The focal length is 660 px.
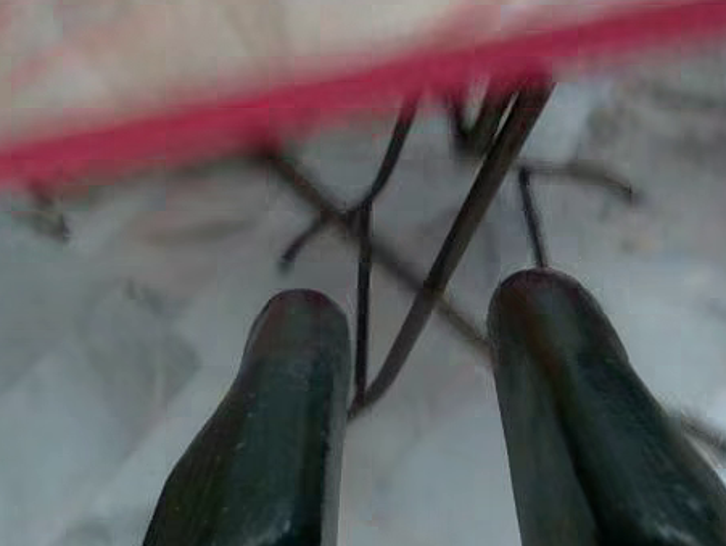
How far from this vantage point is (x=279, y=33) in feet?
0.71

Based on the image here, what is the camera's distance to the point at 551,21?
6.87 inches

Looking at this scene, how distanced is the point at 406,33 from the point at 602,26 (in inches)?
2.19

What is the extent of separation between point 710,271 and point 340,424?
1020 millimetres

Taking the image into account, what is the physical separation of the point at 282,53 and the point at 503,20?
6.9 cm

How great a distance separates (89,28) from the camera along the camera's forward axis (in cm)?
25.5

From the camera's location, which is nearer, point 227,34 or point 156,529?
point 156,529

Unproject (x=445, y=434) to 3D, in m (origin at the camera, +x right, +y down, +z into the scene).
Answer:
(0.113, 0.224, 0.898)

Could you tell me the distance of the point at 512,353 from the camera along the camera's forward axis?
94 mm

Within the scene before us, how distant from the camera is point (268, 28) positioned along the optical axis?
0.722 ft

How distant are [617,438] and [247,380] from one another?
4.2 centimetres

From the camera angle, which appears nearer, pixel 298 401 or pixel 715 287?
pixel 298 401

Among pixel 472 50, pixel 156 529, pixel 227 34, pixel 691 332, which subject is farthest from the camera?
pixel 691 332

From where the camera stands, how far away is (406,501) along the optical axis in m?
0.86

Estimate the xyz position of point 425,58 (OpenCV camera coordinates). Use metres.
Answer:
(0.017, -0.059, 0.181)

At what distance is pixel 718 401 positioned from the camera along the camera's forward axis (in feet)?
2.74

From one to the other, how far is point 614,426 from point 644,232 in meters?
1.07

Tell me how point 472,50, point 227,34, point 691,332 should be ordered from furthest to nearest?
point 691,332
point 227,34
point 472,50

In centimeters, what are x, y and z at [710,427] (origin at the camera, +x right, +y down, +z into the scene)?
(44.7, 19.9, 82.1)

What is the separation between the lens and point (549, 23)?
17.4cm

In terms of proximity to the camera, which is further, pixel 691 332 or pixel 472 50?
pixel 691 332

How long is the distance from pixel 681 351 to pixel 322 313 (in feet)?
3.00

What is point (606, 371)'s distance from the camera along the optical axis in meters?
0.07
